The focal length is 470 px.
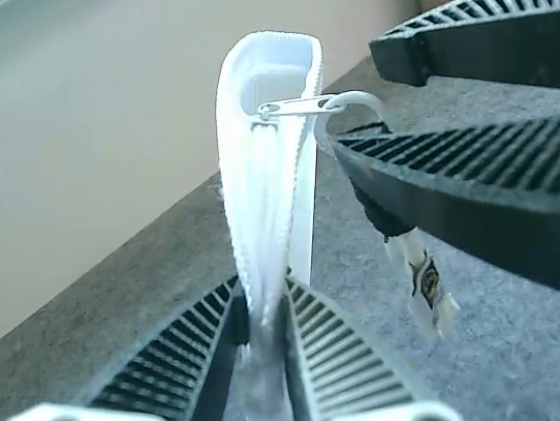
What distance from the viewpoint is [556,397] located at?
9.60 inches

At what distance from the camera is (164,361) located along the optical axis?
95 mm

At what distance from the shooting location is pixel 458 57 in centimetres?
13.8

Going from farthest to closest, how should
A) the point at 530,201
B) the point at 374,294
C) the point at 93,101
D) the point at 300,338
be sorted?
the point at 93,101 > the point at 374,294 > the point at 300,338 > the point at 530,201

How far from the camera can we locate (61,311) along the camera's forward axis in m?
0.460

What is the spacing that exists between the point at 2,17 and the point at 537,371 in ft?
1.582

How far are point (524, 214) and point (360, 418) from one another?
44mm

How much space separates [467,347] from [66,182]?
0.404m

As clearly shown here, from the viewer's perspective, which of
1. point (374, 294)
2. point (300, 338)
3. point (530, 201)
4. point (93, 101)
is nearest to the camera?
point (530, 201)

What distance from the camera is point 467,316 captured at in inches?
11.73

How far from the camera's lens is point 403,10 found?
72.1cm

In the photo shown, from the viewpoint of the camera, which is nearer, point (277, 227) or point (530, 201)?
point (530, 201)

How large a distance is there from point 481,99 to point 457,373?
30.9cm

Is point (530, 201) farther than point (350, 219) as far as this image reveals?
No

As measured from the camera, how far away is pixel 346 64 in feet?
2.228

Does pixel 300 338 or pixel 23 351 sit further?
pixel 23 351

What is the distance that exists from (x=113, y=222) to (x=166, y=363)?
463 millimetres

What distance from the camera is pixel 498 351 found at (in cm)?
27.4

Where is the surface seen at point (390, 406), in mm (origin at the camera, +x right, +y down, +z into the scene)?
(19, 33, 81)

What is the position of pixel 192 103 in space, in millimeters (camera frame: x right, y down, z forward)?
(-102, -125, 543)

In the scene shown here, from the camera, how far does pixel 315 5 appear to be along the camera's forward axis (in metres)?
0.613

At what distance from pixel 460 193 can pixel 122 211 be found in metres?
0.488

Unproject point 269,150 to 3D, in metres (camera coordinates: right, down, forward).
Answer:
(-0.003, -0.018, 0.139)
